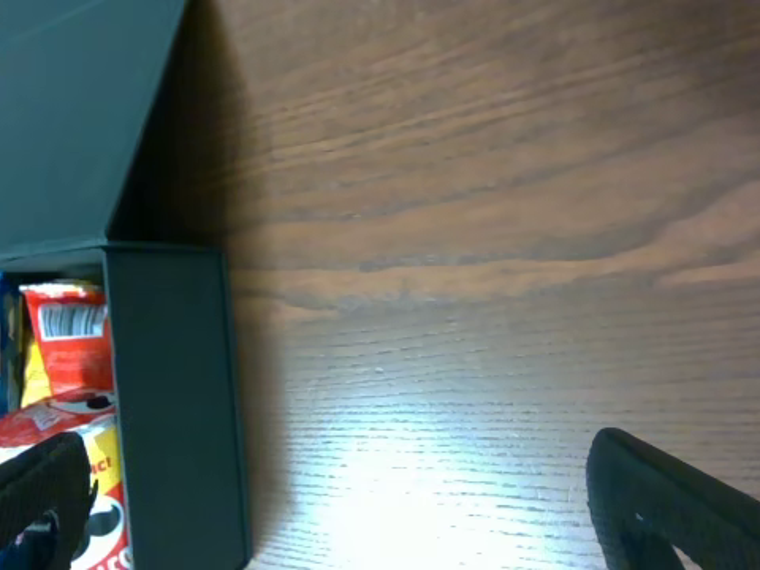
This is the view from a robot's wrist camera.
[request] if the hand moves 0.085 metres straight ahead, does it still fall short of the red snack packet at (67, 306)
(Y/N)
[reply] Y
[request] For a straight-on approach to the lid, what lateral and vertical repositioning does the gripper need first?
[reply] left 0.166 metres / up 0.001 metres
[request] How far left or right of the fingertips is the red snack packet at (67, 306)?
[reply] left 0.147 metres
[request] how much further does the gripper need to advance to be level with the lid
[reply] 0.188 metres
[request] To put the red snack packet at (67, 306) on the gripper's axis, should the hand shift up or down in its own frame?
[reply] down
